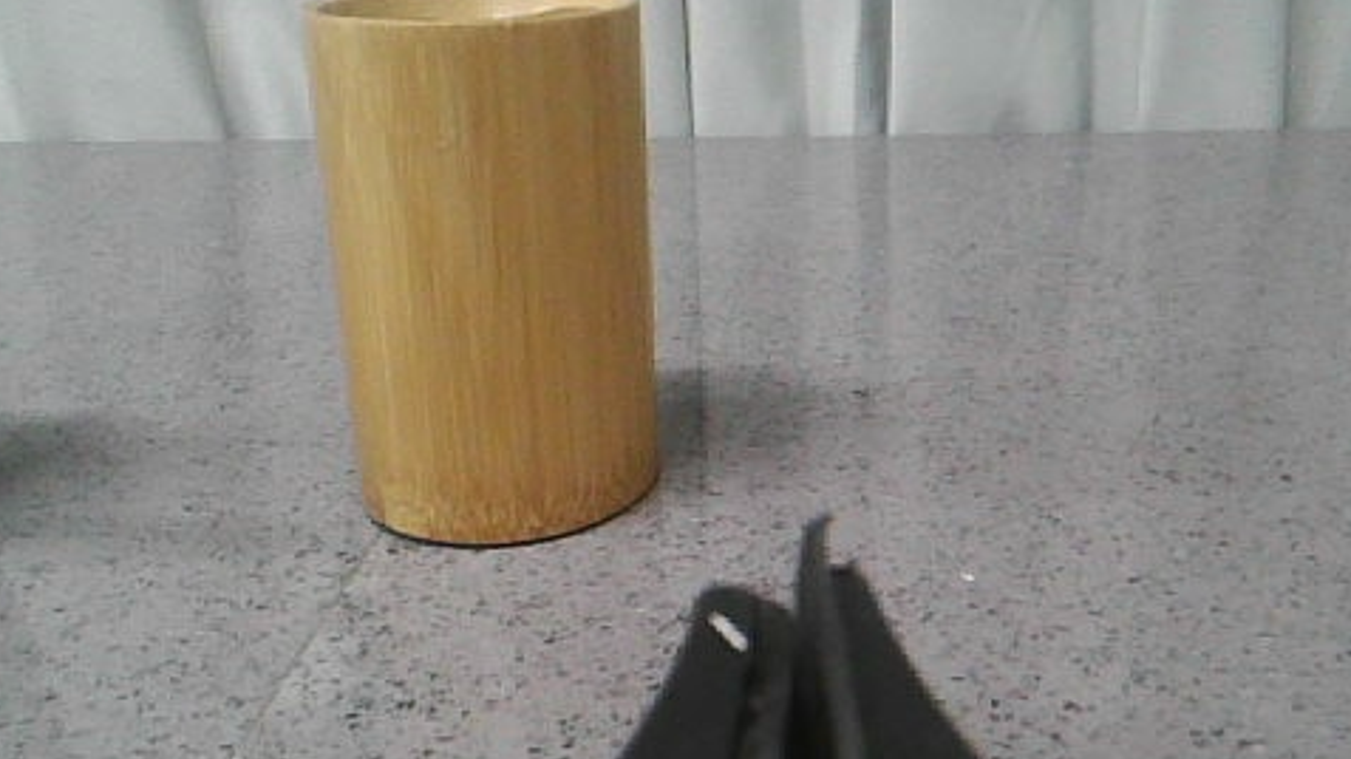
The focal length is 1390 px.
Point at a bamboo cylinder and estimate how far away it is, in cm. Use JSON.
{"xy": [477, 109], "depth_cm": 31.4}
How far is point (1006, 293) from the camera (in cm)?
52.3
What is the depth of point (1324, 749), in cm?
26.8
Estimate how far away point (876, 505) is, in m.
0.365
